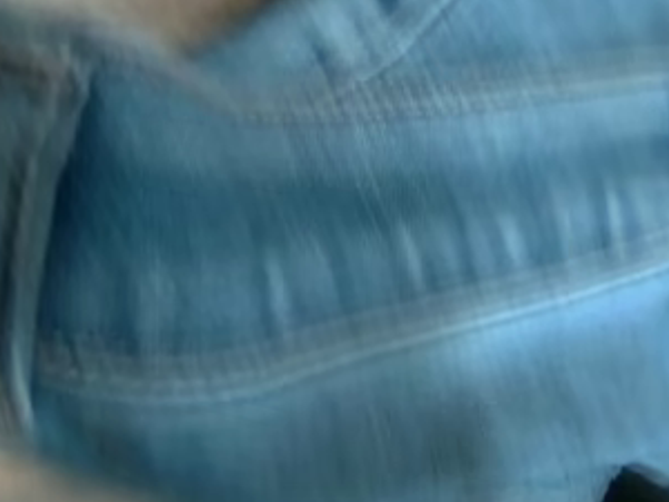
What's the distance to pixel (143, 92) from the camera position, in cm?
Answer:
That's 10.9 cm.
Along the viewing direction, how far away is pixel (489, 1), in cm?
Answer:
Close to 15.5 cm.
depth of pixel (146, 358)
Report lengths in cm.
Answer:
Estimated at 11.2 cm.
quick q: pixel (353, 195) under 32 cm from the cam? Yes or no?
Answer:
yes
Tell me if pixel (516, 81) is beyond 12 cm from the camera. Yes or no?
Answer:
yes
